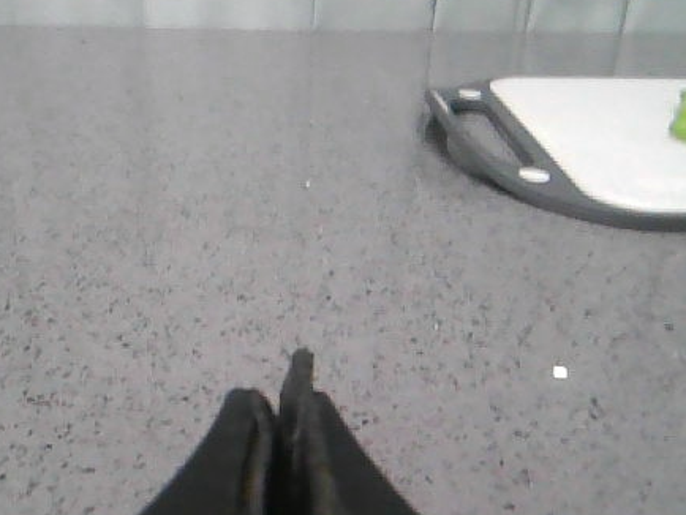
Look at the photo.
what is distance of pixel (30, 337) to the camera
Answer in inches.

10.4 in

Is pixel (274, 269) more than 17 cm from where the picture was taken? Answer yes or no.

yes

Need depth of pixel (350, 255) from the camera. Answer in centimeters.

33.3 cm

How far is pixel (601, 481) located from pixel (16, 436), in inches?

6.5 in

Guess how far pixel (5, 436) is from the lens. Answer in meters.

0.217 m

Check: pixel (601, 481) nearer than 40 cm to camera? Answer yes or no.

yes

